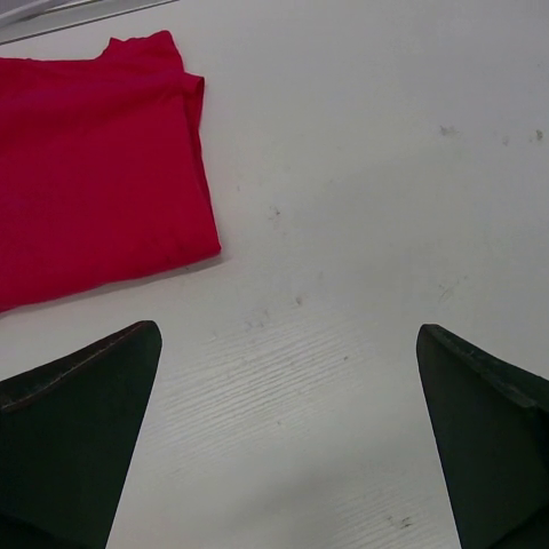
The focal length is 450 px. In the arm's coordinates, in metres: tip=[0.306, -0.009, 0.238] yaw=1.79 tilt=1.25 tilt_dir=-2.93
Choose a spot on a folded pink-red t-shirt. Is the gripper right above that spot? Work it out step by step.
Folded pink-red t-shirt: pixel (69, 172)
Spot straight below the gripper: (288, 404)
Gap right in the image ≈ -0.195 m
Gap up in the image ≈ 0.189 m
Image right, in the arm's axes = (cos(yaw), sin(yaw)) = (cos(1.79), sin(1.79)) = (-0.217, 0.976)
Image up, in the arm's axes = (-sin(yaw), cos(yaw)) = (-0.976, -0.217)
Move = gap right × image right + gap up × image up = -0.195 × (-0.217, 0.976) + 0.189 × (-0.976, -0.217) = (-0.142, -0.231) m
Target = tip + move = (0.306, -0.009) + (-0.142, -0.231) = (0.164, -0.240) m
Length of the move = √((-0.142)² + (-0.231)²) = 0.271 m
Lined up (within 0.02 m)? 0.271 ≥ 0.02, so no
